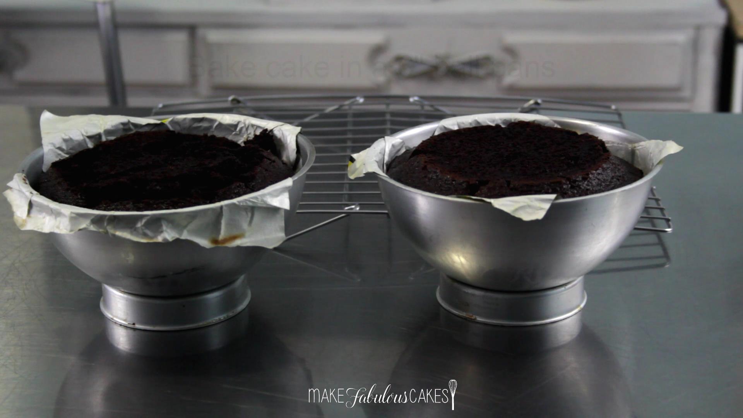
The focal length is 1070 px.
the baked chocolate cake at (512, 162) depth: 62.0 cm
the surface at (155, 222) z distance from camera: 56.0 cm
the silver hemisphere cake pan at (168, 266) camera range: 58.0 cm
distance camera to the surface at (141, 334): 60.7 cm
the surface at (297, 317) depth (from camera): 62.1 cm
